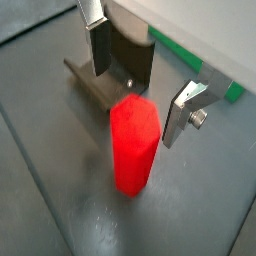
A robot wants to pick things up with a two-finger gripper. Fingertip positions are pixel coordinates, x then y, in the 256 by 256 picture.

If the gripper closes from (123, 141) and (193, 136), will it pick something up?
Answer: No

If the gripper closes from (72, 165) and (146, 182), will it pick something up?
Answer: No

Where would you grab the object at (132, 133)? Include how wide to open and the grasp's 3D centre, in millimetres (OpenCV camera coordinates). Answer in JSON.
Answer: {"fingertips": [[100, 138], [169, 149]], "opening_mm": 75, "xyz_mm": [11, 13, 169]}

